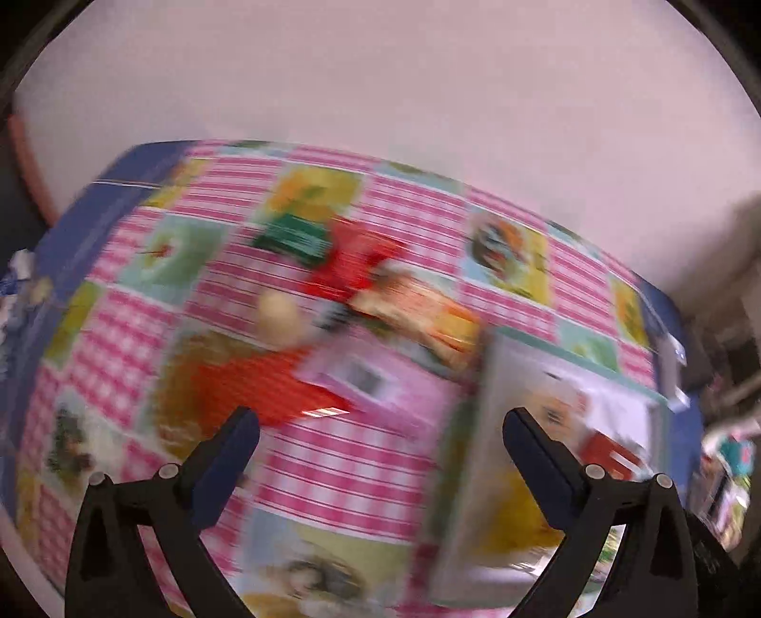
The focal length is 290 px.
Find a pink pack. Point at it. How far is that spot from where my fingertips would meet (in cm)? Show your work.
Where the fingertips would meet: at (378, 402), depth ≈ 13.1 cm
Pink pack: at (403, 398), depth ≈ 18.6 cm
Forward = object depth − fingertip depth = 18.6 − 13.1 = 5.5 cm
Right of the fingertips ≈ 1.6 cm
Down from the fingertips ≈ 1.2 cm
Straight-line distance = √(forward² + right² + down²) = √(5.5² + 1.6² + 1.2²) = 5.9 cm
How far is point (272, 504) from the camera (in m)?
0.172
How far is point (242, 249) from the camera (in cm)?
27.3
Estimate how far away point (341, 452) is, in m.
0.200
